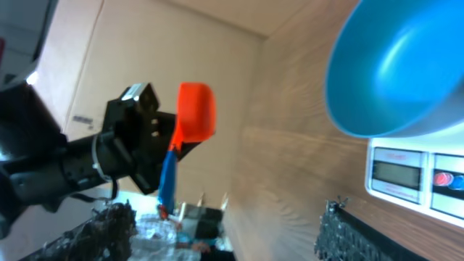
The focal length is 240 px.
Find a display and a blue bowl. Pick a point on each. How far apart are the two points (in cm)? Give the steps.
Display: at (402, 175), depth ≈ 25.9 cm
Blue bowl: at (395, 86), depth ≈ 27.2 cm
Offset across the image ≈ 10.0 cm
Depth offset = 27.2 - 25.9 = 1.3 cm
Straight-line distance = sqrt(offset across the image^2 + depth offset^2) = sqrt(10.0^2 + 1.3^2) = 10.1 cm
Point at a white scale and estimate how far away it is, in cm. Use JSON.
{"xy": [415, 166], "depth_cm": 24.6}
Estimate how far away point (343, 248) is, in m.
0.079
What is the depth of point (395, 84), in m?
0.272
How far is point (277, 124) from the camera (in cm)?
65.3
